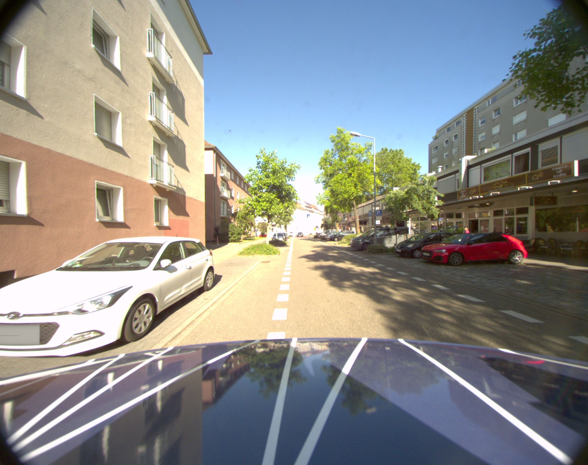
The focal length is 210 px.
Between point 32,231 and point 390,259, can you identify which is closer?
point 32,231

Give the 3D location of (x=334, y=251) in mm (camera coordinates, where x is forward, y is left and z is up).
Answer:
(17662, -3397, -1433)

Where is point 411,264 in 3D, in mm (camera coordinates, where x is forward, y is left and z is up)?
(10710, -6026, -1515)

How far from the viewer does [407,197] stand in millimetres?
14632

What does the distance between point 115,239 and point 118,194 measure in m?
1.71

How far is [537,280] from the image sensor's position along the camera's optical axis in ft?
22.4

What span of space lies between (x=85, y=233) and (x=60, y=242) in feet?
2.45

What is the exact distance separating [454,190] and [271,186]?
54.5 ft

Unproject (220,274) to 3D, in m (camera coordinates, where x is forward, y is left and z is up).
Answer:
(8.43, 3.04, -1.61)

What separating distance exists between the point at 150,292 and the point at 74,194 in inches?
218

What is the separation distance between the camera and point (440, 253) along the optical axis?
30.3 ft

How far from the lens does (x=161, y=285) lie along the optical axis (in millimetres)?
3621

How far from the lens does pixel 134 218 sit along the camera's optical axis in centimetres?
849

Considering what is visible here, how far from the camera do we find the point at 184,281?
171 inches

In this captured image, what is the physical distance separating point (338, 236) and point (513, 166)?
2230cm

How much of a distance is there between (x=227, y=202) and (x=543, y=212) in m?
31.4

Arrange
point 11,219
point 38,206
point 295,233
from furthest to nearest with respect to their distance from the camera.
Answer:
point 295,233
point 38,206
point 11,219

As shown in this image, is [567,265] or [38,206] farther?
[567,265]

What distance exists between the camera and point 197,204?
45.8 feet

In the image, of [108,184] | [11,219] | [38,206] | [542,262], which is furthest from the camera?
[542,262]

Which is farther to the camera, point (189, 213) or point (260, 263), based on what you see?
point (189, 213)

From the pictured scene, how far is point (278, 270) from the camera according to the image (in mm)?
9287

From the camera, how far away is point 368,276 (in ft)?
25.5
